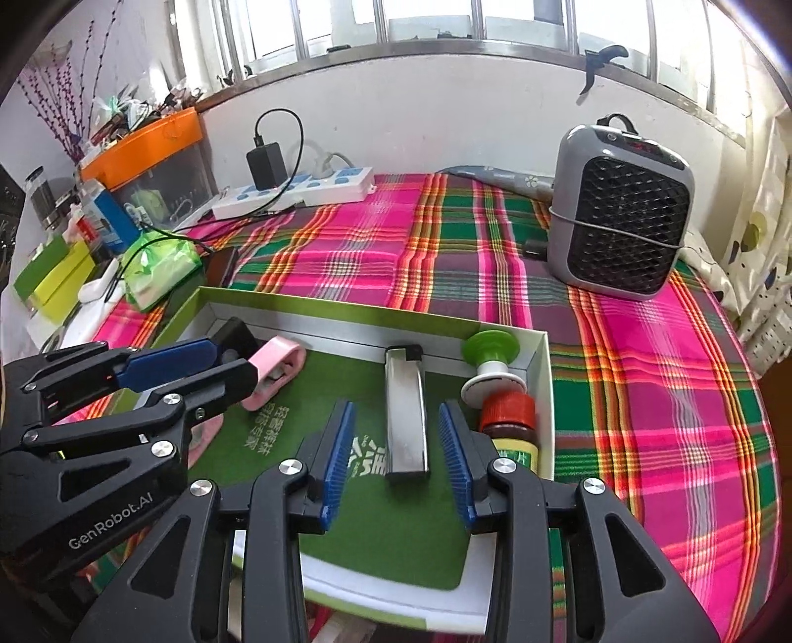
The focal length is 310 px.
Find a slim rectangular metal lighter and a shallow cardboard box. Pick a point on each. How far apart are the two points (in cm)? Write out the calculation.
Slim rectangular metal lighter: at (406, 410), depth ≈ 14.9 cm
Shallow cardboard box: at (542, 375), depth ≈ 13.7 cm
Gap in the image plane ≈ 6.9 cm
Depth gap = 14.9 - 13.7 = 1.2 cm
Total distance = √(gap in the image plane² + depth gap²) = √(6.9² + 1.2²) = 7.0 cm
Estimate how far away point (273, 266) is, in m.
0.270
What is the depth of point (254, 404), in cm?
15.6
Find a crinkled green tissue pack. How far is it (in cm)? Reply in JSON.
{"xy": [161, 267], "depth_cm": 24.0}
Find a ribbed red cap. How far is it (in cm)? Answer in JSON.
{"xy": [507, 407], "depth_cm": 12.7}
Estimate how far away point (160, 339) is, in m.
0.162
